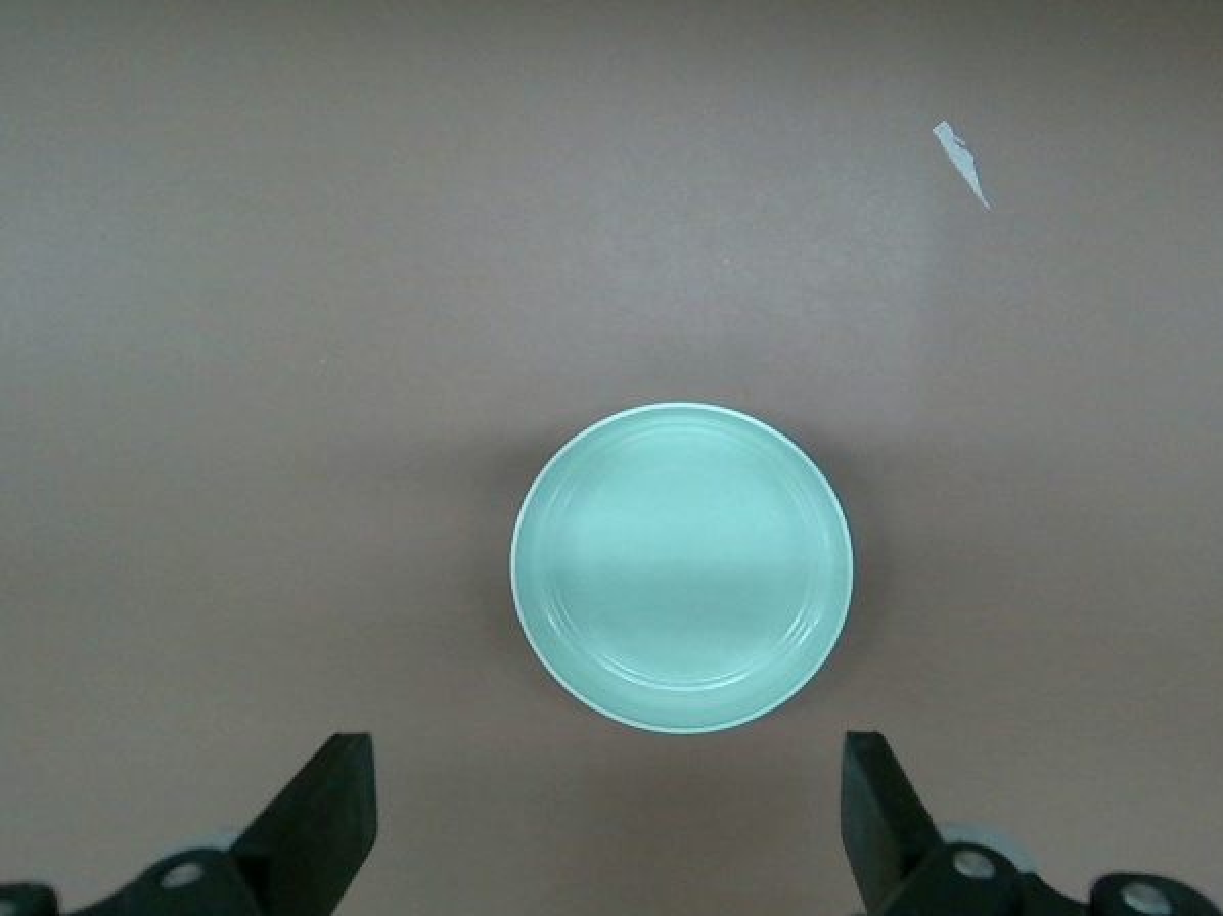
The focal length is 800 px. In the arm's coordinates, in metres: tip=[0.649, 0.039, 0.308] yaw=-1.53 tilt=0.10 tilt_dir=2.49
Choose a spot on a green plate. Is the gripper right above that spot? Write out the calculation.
Green plate: pixel (684, 559)
Spot straight below the gripper: (676, 469)
Gap right in the picture ≈ 0.005 m
Gap up in the picture ≈ -0.055 m
Picture right, in the arm's axes = (cos(yaw), sin(yaw)) = (cos(-1.53), sin(-1.53)) = (0.041, -0.999)
Picture up, in the arm's axes = (-sin(yaw), cos(yaw)) = (0.999, 0.041)
Move = gap right × picture right + gap up × picture up = 0.005 × (0.041, -0.999) + (-0.055) × (0.999, 0.041) = (-0.055, -0.007) m
Target = tip + move = (0.649, 0.039) + (-0.055, -0.007) = (0.594, 0.032) m
Distance to move = √((-0.055)² + (-0.007)²) = 0.055 m
Lined up (within 0.02 m)? 0.055 ≥ 0.02, so no
